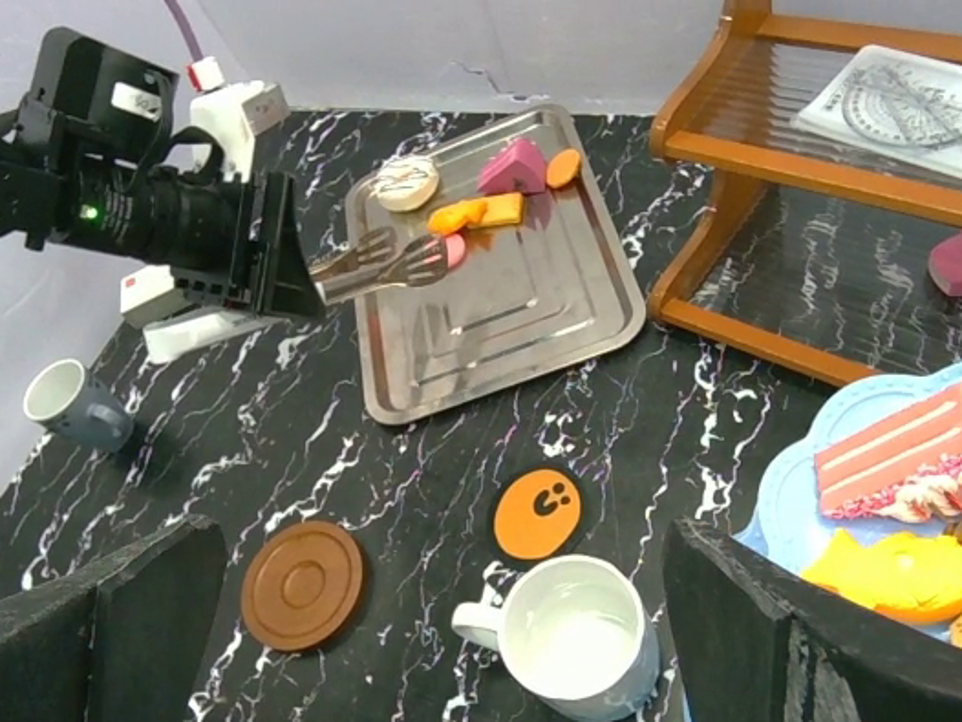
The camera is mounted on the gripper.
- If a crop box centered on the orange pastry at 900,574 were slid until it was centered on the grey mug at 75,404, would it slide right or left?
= left
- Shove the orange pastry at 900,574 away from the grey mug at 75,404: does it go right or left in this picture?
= right
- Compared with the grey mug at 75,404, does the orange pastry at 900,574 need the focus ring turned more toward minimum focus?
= yes
